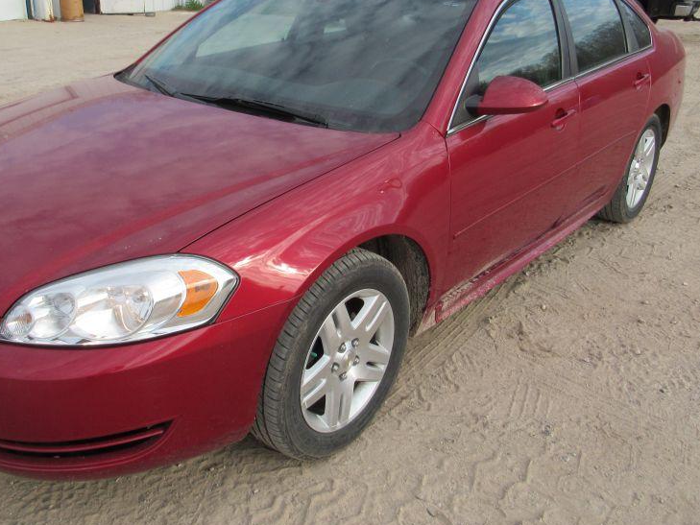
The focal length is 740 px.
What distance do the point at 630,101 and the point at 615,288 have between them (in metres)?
1.05

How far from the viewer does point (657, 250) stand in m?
4.64

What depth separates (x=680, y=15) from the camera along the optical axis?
43.6 ft

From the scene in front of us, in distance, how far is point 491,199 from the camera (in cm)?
312

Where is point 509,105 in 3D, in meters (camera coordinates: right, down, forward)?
(0.60, -0.60, 2.85)

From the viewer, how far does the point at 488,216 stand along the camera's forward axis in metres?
3.14

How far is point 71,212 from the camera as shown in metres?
2.24

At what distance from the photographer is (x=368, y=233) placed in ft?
8.02

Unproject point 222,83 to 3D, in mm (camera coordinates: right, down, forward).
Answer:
(-551, -771, 3156)

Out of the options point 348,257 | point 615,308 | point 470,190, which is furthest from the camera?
point 615,308

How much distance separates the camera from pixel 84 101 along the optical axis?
10.5 feet

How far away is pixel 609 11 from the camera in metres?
4.23

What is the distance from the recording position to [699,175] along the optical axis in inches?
240

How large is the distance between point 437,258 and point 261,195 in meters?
0.85

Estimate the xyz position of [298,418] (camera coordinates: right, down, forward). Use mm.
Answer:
(-168, 502, 2411)

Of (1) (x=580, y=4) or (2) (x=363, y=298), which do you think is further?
(1) (x=580, y=4)

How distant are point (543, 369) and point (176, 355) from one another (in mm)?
1879

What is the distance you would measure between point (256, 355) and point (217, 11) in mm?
2236

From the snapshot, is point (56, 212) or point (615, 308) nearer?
point (56, 212)

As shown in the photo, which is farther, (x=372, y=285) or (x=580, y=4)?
(x=580, y=4)

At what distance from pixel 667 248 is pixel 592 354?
61.0 inches

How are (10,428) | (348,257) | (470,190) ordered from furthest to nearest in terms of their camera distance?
1. (470,190)
2. (348,257)
3. (10,428)

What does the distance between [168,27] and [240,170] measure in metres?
13.1
